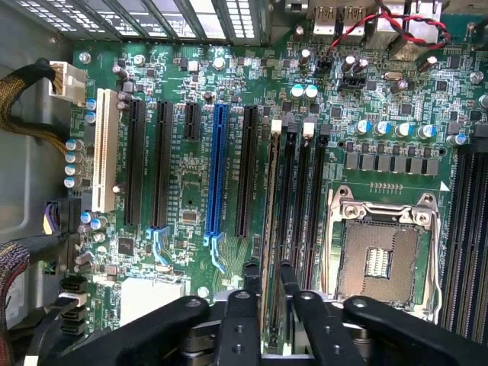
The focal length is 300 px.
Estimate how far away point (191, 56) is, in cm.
21.2
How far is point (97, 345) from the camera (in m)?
0.08
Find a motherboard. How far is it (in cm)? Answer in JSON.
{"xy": [221, 158], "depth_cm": 20.5}
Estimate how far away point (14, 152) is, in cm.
18.8
